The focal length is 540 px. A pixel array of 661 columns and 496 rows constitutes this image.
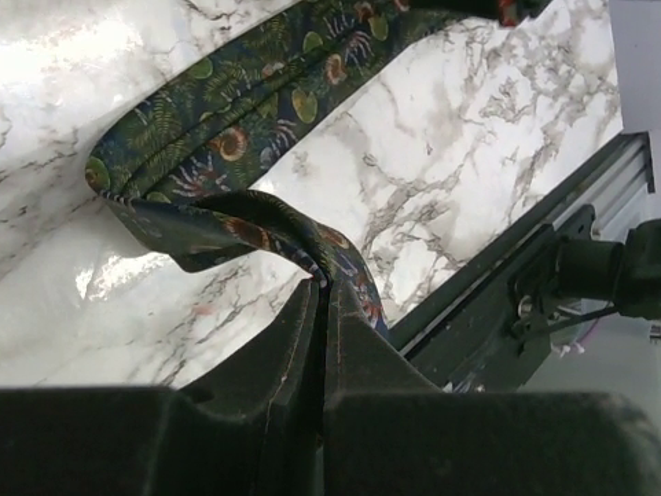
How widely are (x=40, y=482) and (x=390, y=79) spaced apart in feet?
1.253

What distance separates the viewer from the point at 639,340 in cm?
78.0

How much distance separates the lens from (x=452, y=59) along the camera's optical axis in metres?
0.432

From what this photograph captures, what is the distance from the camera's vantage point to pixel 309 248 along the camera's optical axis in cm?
15.5

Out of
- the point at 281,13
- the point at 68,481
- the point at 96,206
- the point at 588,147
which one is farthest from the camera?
the point at 588,147

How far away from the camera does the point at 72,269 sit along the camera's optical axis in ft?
0.820

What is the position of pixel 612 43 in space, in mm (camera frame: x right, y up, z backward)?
(358, 260, -656)

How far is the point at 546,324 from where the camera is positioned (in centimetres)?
55.5

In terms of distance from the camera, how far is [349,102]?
35.8 cm

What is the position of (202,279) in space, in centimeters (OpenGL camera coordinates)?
(-6.9, -1.7, -29.5)

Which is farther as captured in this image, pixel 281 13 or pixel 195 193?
pixel 281 13

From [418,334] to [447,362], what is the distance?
0.156 ft

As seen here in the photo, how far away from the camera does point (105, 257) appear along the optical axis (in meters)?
0.259

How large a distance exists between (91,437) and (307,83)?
306mm

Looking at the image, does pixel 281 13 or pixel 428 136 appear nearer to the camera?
pixel 281 13

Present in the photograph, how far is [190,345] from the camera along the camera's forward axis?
0.963 ft

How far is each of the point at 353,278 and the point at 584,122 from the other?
0.568m
